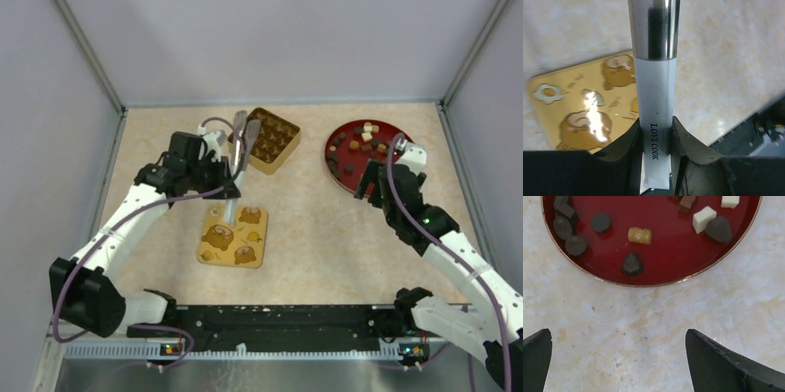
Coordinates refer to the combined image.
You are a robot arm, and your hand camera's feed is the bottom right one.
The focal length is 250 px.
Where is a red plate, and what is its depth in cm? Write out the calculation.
Pixel: (663, 257)
Endpoints: (545, 224), (751, 224)
Size in the image = 751 − 545 = 206 px
True size ≈ 27.3 cm
Distance = focal length × true size / size in the image = 250 × 27.3 / 206 = 33.1 cm
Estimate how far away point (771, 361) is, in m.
0.30
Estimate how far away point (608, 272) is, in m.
0.35
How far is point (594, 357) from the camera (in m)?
0.34
